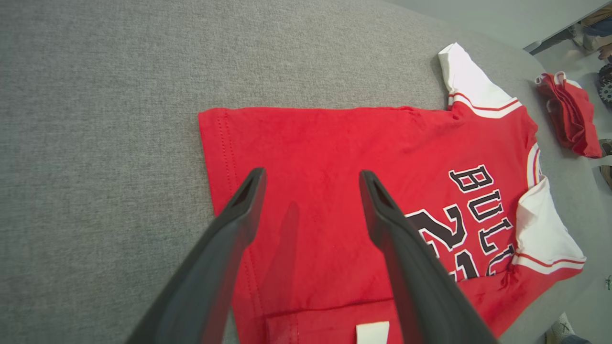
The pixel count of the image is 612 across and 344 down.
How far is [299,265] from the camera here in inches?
6.09

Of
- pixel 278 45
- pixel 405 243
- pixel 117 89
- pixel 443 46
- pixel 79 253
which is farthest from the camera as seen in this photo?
pixel 443 46

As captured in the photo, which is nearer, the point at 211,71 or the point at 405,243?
the point at 405,243

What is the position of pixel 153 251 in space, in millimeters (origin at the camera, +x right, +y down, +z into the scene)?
(-85, 50, 130)

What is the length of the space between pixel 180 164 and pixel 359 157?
134 millimetres

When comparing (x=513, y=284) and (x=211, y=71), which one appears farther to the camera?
(x=513, y=284)

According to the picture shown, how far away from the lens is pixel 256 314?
13.4 cm

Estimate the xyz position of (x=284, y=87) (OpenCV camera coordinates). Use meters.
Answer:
(-0.016, -0.062, 0.191)

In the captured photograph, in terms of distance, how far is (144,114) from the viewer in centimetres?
14.6

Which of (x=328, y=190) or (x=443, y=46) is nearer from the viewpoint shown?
(x=328, y=190)

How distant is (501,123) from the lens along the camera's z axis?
293mm

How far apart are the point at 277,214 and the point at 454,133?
0.713ft

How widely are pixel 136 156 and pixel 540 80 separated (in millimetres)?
593

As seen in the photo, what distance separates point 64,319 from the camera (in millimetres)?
109

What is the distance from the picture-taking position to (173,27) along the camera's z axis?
170 mm

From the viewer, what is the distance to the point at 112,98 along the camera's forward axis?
0.14 metres

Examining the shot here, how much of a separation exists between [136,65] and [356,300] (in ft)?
0.73

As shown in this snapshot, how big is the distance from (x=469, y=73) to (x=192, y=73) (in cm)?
33.5

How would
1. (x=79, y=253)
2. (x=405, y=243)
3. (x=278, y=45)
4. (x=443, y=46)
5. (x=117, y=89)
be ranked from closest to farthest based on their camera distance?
(x=405, y=243)
(x=79, y=253)
(x=117, y=89)
(x=278, y=45)
(x=443, y=46)

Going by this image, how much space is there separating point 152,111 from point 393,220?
0.15m

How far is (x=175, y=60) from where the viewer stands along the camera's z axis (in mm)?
163

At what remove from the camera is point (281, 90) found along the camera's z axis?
189mm

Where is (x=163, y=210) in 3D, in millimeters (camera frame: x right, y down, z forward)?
(-83, 28, 137)
